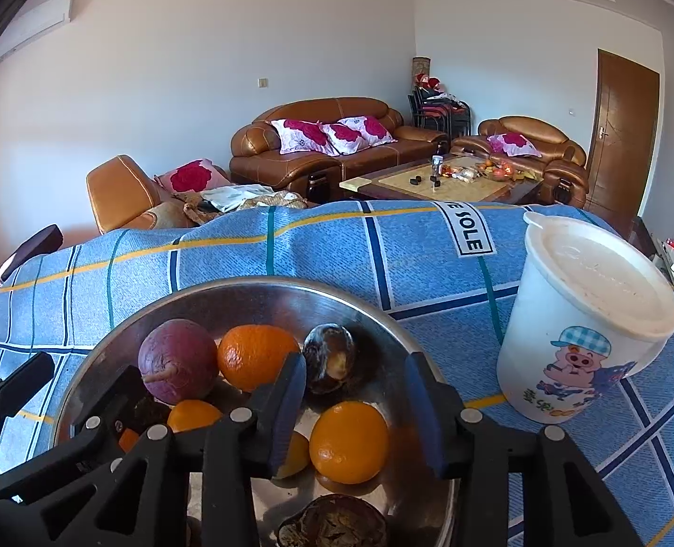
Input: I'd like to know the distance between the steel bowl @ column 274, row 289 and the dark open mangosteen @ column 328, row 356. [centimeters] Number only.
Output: 6.6
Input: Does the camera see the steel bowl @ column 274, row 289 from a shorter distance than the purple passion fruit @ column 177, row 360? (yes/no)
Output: No
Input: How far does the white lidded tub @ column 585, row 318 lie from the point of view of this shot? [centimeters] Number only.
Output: 8.1
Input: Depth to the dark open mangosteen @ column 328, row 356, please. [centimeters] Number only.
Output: 14.8
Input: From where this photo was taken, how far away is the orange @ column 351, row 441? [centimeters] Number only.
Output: 11.0
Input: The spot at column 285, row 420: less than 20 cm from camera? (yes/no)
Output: Yes
